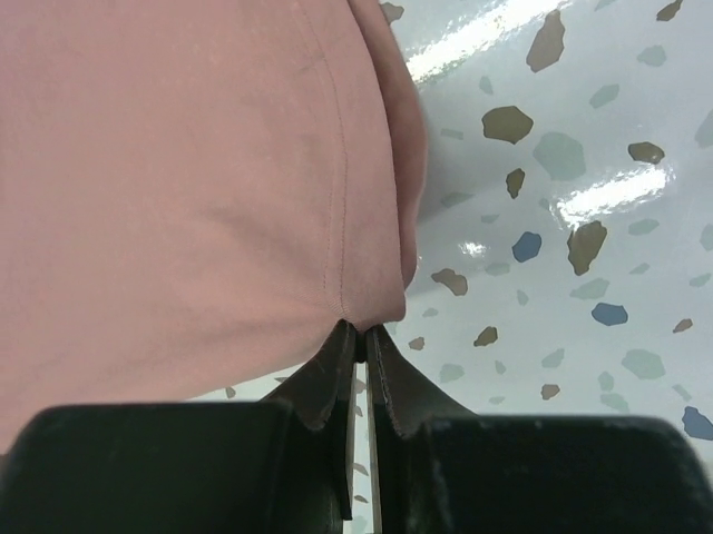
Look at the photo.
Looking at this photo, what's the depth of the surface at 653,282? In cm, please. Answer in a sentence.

In camera coordinates, the surface at 653,282 has a depth of 19.8 cm.

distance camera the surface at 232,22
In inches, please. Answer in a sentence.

From the viewpoint of this photo, the surface at 232,22 is 7.9 in away.

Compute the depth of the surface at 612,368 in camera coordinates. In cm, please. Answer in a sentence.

Measured from the camera, the surface at 612,368 is 21.8 cm away.

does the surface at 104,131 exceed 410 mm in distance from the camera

No.

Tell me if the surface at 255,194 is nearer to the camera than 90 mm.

No.

